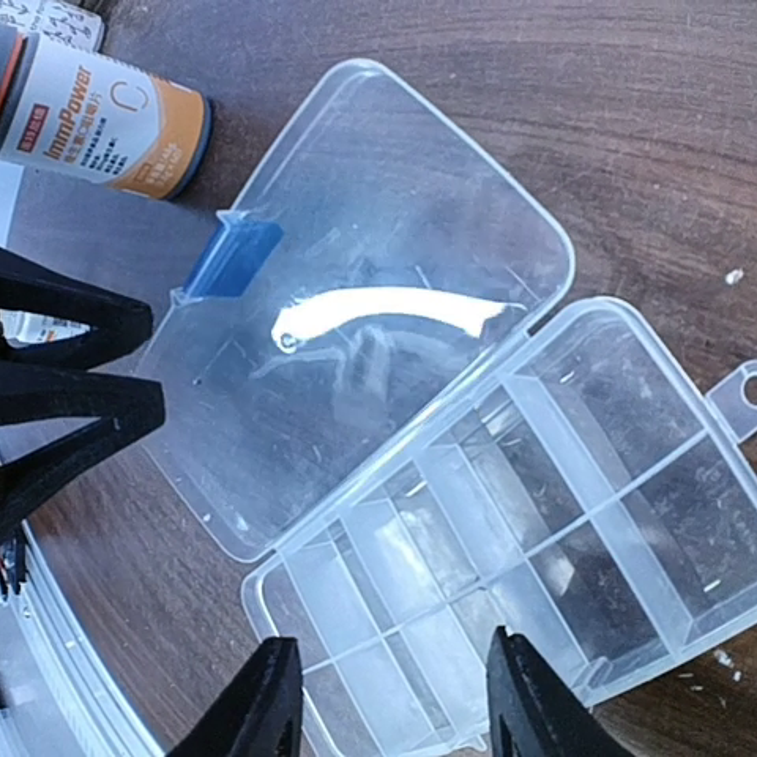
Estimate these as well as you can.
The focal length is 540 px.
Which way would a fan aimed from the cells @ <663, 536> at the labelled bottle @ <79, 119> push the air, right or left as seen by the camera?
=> left
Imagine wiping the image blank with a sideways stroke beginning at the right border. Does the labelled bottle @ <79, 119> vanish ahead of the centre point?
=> no
